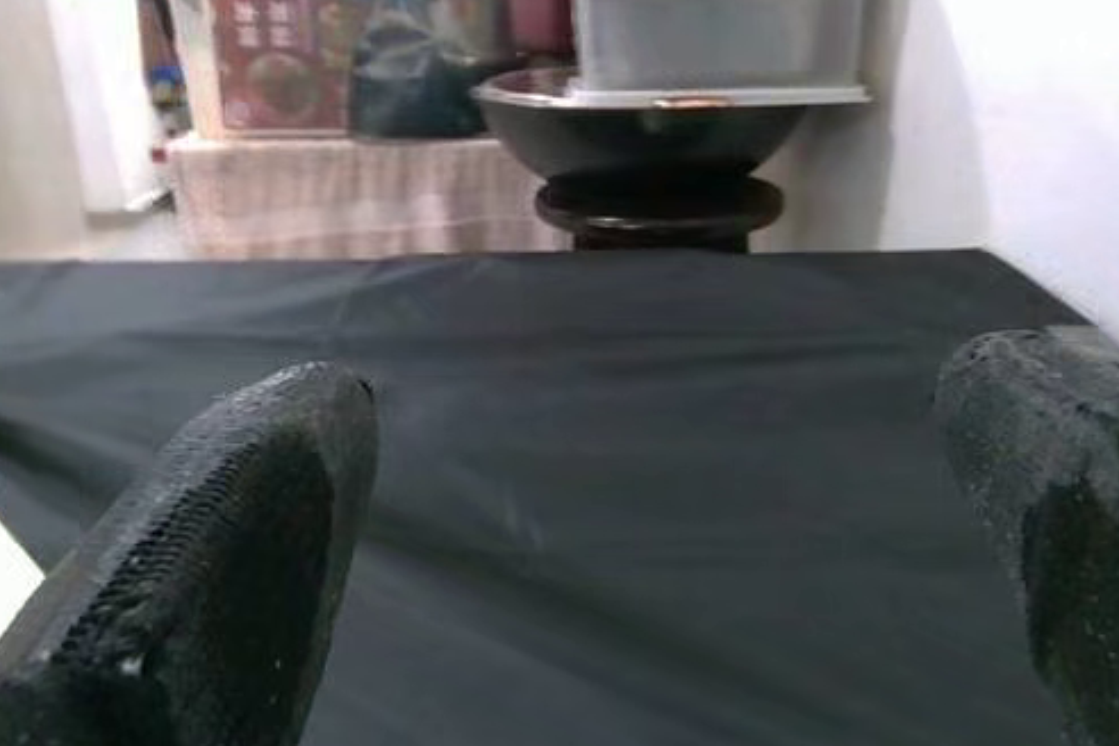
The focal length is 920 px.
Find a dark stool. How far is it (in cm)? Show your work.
Position in the image: (708, 214)
Endpoints: (540, 214), (778, 214)
Size in pixels = 778 - 540 = 238 px
True size ≈ 23.7 cm
Depth = focal length · true size / size in pixels = 920 · 23.7 / 238 = 91.6 cm
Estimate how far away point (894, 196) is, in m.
0.890
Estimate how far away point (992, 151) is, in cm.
71.4
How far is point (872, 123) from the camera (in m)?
0.919
